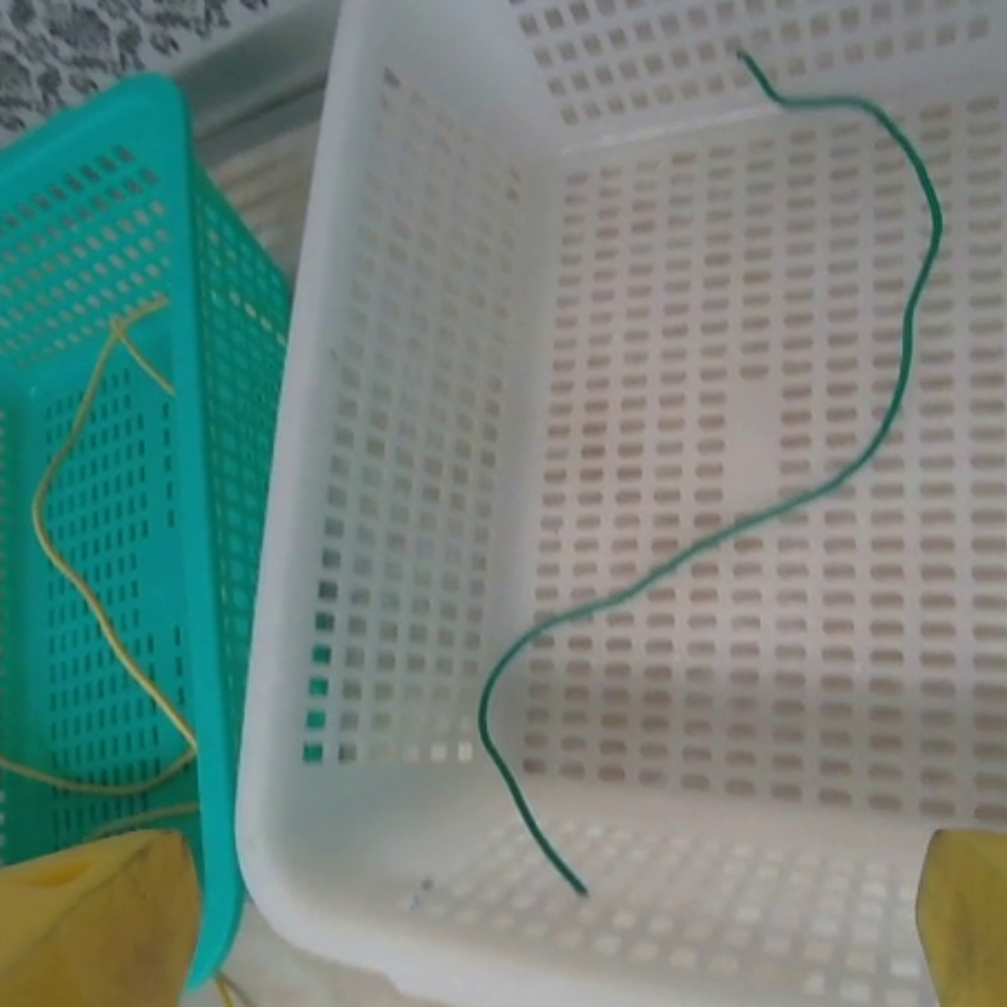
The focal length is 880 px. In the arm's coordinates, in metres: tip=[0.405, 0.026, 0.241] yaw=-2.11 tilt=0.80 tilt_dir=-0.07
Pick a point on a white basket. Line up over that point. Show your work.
White basket: pixel (605, 283)
Spot straight below the gripper: (837, 794)
Offset right in the picture ≈ -0.075 m
Offset up in the picture ≈ 0.203 m
Picture right, in the arm's axes = (cos(yaw), sin(yaw)) = (cos(-2.11), sin(-2.11)) = (-0.513, -0.858)
Picture up, in the arm's axes = (-sin(yaw), cos(yaw)) = (0.858, -0.513)
Move = offset right × picture right + offset up × picture up = -0.075 × (-0.513, -0.858) + 0.203 × (0.858, -0.513) = (0.213, -0.040) m
Goal = tip + move = (0.405, 0.026) + (0.213, -0.040) = (0.618, -0.014) m
Length of the move = √(0.213² + (-0.040)²) = 0.217 m
Lined up before the move (within 0.02 m)? 0.217 ≥ 0.02, so no
